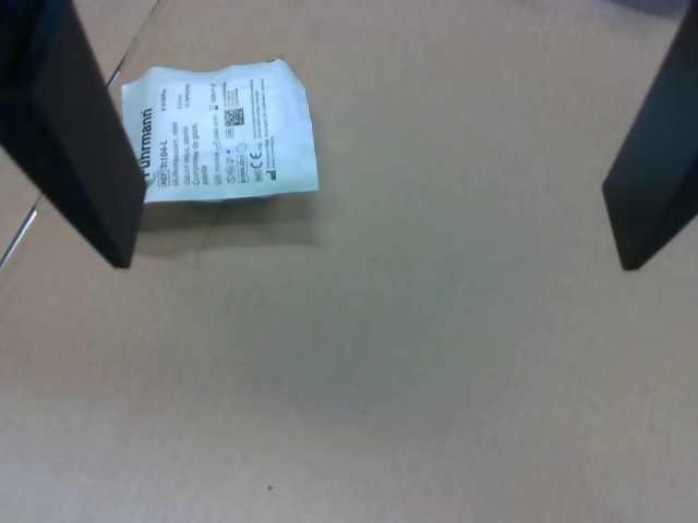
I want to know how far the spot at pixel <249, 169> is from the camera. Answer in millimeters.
276mm
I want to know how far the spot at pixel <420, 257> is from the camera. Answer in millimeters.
303mm
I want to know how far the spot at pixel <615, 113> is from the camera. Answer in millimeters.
349mm
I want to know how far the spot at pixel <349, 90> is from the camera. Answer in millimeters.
335mm
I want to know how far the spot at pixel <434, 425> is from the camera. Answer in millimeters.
274mm
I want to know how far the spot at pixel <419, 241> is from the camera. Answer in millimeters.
306mm
